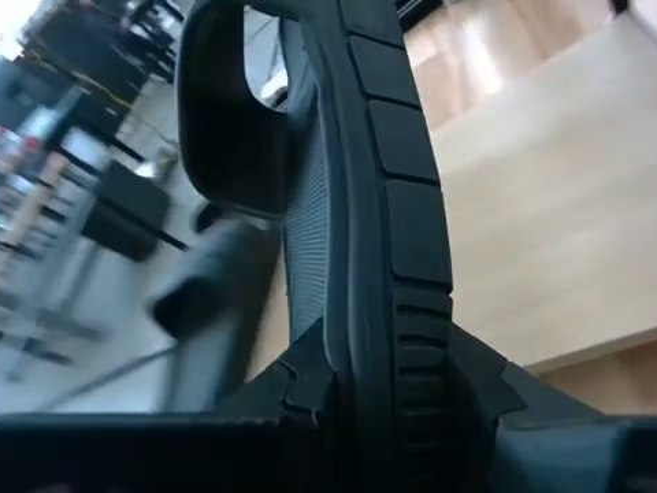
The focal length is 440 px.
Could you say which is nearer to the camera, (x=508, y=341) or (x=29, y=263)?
(x=508, y=341)

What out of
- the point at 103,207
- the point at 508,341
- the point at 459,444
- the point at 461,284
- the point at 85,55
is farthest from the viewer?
the point at 85,55

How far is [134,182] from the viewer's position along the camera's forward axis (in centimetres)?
357.0

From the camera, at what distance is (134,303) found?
325.3cm

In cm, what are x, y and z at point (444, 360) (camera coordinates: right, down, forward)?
(2.0, 1.9, 7.5)

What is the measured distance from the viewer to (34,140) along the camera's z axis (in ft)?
12.185

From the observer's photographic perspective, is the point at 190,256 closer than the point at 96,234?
Yes

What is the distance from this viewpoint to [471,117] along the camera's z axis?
12.80 inches

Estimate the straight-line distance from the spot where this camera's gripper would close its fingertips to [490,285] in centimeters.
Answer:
15.3

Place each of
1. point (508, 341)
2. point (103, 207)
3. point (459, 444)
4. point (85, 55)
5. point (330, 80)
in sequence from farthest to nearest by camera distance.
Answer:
point (85, 55) → point (103, 207) → point (508, 341) → point (330, 80) → point (459, 444)

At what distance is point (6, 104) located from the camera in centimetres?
370.9

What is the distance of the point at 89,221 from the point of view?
327.6 centimetres

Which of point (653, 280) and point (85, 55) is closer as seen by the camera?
point (653, 280)

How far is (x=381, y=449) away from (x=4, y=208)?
160.23 inches

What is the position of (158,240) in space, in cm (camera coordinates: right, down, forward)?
(-132.8, -4.8, 350.9)

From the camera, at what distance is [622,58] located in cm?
25.7

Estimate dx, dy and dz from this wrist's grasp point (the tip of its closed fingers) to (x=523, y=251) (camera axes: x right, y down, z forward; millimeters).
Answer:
(93, -17, 130)

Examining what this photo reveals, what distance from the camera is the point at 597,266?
0.677 feet

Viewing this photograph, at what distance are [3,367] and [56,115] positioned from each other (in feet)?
6.912

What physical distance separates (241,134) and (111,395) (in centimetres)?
303.9

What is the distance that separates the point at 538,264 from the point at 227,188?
0.163 meters

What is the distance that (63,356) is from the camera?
12.028ft

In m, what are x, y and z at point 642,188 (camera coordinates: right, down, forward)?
(0.154, -0.029, 0.210)

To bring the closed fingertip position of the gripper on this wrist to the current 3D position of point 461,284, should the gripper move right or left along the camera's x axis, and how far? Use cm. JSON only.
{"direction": "right", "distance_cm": 6.4}

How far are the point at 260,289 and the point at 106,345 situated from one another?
10.854ft

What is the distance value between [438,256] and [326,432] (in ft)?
0.115

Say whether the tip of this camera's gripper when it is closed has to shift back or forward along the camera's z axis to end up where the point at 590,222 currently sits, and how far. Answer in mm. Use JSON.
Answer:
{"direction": "forward", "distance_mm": 111}
